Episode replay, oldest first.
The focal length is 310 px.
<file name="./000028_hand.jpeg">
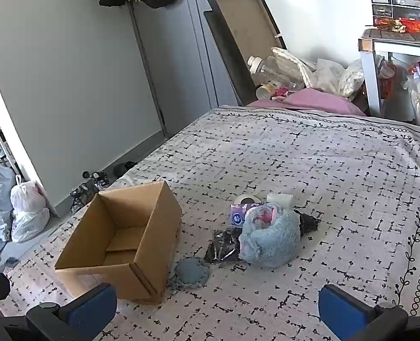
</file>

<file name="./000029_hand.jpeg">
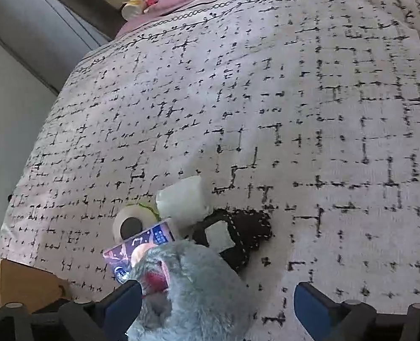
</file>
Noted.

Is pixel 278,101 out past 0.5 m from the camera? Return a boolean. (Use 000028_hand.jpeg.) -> true
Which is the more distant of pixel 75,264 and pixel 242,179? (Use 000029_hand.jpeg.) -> pixel 75,264
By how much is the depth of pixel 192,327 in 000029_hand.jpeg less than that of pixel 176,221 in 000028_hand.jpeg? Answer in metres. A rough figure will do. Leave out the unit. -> 0.4
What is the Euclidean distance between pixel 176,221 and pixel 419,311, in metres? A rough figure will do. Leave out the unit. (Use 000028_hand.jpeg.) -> 0.4
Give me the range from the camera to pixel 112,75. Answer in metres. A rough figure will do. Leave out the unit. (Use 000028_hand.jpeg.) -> 1.7
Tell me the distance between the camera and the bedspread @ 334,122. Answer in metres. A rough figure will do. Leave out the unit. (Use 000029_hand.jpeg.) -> 0.3
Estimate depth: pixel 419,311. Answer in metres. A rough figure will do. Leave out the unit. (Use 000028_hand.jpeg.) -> 0.3
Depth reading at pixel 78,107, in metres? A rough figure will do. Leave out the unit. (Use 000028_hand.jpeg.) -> 1.6
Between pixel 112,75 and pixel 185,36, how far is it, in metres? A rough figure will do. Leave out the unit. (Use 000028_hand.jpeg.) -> 0.5
